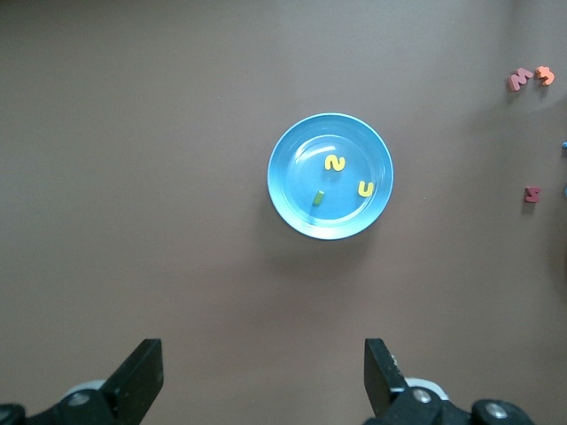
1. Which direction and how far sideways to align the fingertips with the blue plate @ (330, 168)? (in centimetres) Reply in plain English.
8.0 centimetres to the right or so.
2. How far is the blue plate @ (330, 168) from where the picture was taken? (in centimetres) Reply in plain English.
It's about 55.2 centimetres away.
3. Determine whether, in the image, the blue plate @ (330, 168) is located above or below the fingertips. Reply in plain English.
The blue plate @ (330, 168) appears above the fingertips in the image.
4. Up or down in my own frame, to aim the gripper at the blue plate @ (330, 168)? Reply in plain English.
Shift up.
